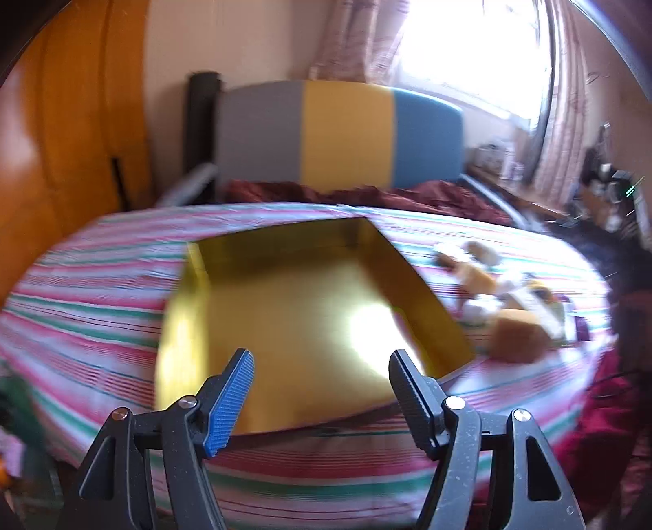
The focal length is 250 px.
Q: Report the depth value at pixel column 250, row 490.
(A) 143 millimetres
(B) 229 millimetres
A: (A) 143 millimetres
Q: need distance pixel column 115, row 272 to pixel column 120, row 345
(A) 175 millimetres
(B) 89 millimetres
A: (A) 175 millimetres
Q: distance camera pixel column 397, row 448
(A) 107 millimetres
(B) 175 millimetres
A: (B) 175 millimetres
Q: Tell me if pixel column 120, row 345 is beyond 120 millimetres from the camera.
(A) No
(B) Yes
A: (B) Yes
Q: Say which is more distant from the camera: pixel column 115, row 272 or pixel column 265, row 166.
(A) pixel column 115, row 272
(B) pixel column 265, row 166
A: (B) pixel column 265, row 166
Q: In this photo, does pixel column 334, row 282 lie less than 140 millimetres from the point the shot was taken from?
(A) Yes
(B) No
A: (B) No
